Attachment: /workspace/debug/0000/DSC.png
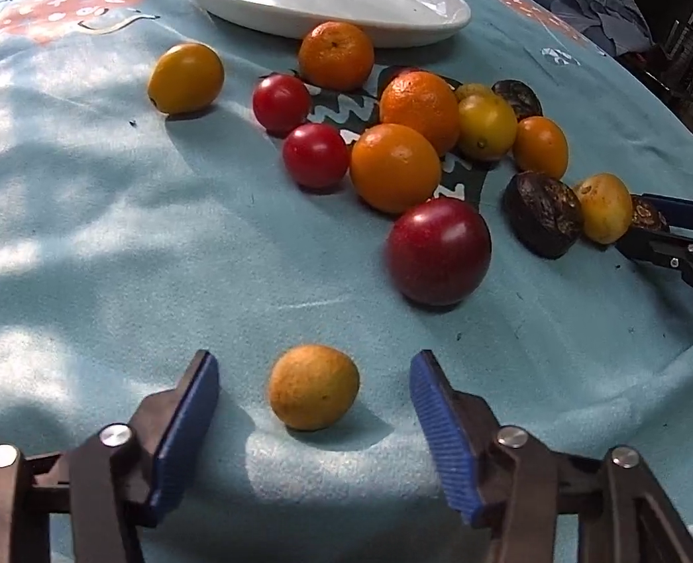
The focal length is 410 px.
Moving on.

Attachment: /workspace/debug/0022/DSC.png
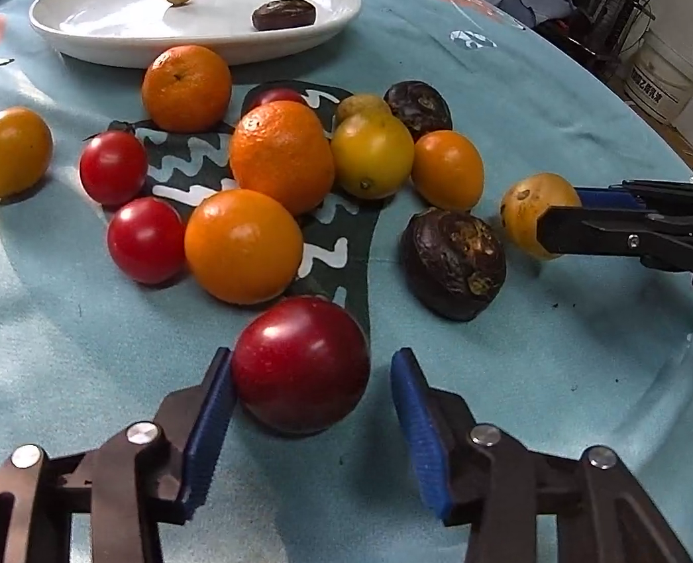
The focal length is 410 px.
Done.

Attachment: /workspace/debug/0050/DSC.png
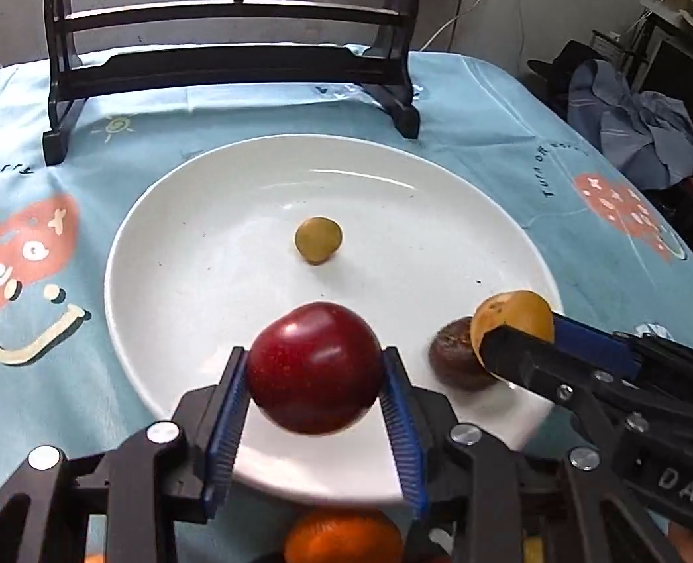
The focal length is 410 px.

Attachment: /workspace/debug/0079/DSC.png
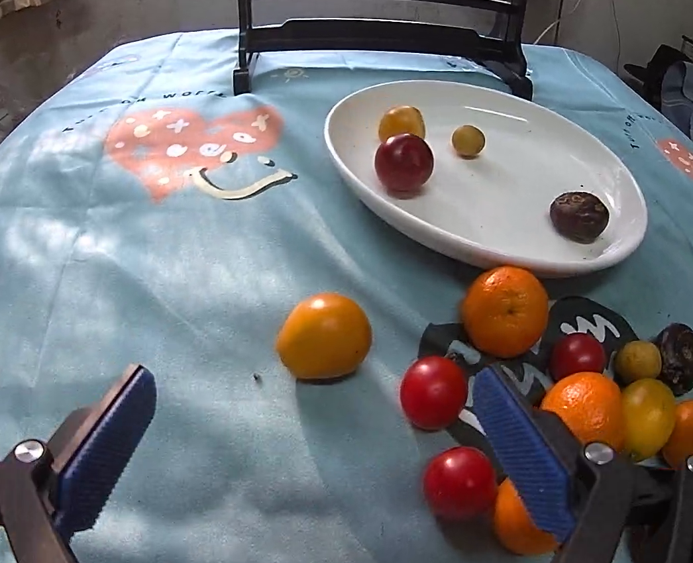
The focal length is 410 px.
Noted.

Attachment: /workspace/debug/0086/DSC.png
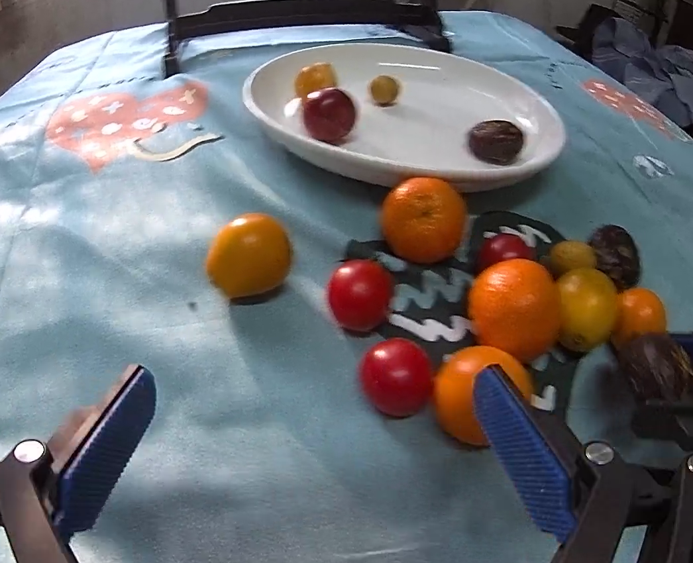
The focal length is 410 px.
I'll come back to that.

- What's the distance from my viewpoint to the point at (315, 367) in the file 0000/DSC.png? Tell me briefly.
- About 110 millimetres.
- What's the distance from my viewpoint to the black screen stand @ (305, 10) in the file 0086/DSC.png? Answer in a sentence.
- It's roughly 436 millimetres from the lens.
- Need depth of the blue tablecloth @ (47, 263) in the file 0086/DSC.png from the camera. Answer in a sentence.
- That's 190 millimetres.
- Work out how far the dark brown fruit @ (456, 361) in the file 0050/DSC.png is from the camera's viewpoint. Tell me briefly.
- Somewhere near 194 millimetres.
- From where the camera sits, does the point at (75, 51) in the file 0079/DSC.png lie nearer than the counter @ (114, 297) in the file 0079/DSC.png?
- No
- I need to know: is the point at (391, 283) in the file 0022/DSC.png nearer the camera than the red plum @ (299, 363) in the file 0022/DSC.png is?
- No
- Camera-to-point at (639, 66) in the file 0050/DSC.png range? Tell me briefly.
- Close to 1071 millimetres.
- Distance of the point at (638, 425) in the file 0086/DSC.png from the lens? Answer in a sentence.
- I'd say 123 millimetres.
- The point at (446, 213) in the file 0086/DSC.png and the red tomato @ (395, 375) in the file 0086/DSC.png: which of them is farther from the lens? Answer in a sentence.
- The more distant is the point at (446, 213) in the file 0086/DSC.png.
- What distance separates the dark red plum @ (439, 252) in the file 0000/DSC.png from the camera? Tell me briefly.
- 135 millimetres or so.
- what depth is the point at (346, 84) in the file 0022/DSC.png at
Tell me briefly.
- Roughly 239 millimetres from the viewpoint.
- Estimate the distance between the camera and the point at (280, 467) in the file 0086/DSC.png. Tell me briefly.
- 142 millimetres from the camera.
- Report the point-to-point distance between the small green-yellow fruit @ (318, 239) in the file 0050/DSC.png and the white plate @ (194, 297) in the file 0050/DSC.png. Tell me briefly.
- Looks like 78 millimetres.
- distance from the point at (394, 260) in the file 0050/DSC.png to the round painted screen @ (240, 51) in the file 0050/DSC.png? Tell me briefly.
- Straight line: 256 millimetres.
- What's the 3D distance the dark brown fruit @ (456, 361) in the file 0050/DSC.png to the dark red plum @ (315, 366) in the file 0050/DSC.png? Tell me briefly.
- Looks like 114 millimetres.
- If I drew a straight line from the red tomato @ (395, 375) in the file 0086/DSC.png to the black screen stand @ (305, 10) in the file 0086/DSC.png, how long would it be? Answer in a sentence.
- It's about 480 millimetres.
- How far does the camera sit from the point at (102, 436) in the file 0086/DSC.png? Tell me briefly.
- Roughly 75 millimetres.
